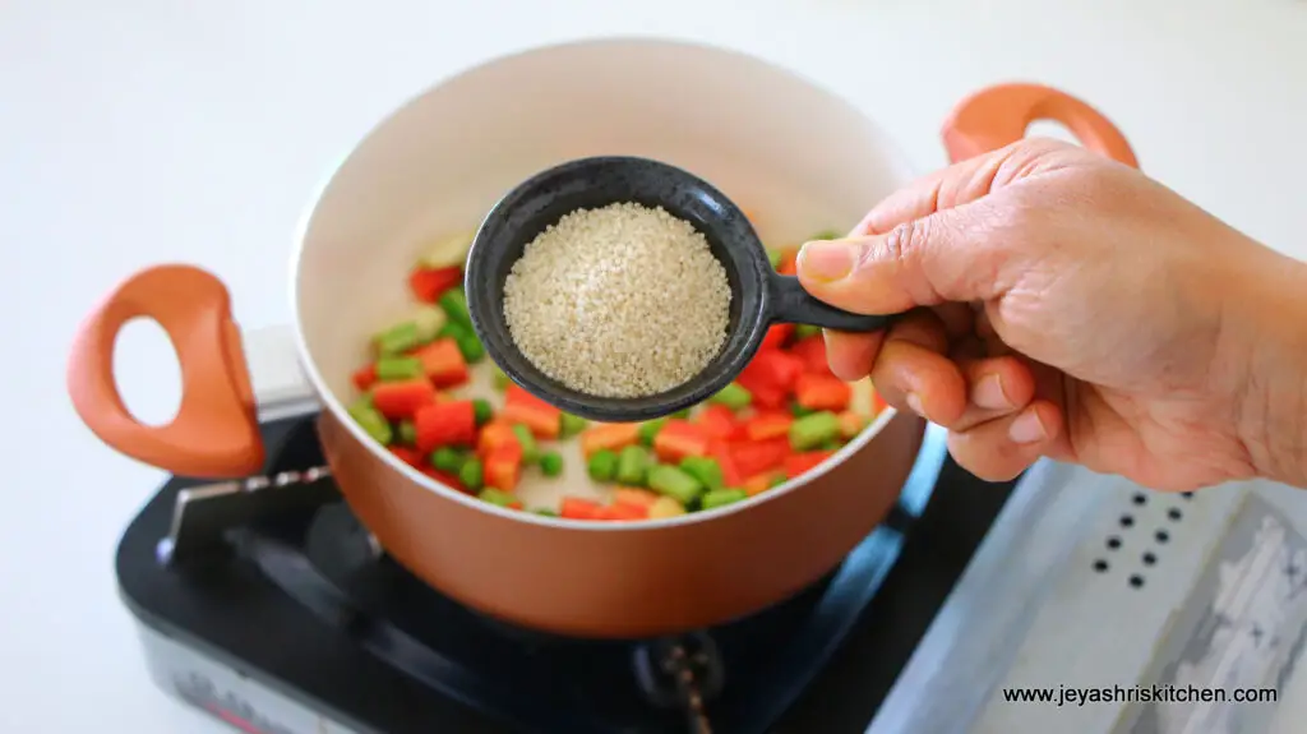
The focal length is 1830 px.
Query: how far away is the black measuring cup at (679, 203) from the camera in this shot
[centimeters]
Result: 58.0cm.
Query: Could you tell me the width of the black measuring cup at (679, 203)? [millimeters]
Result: 81mm.
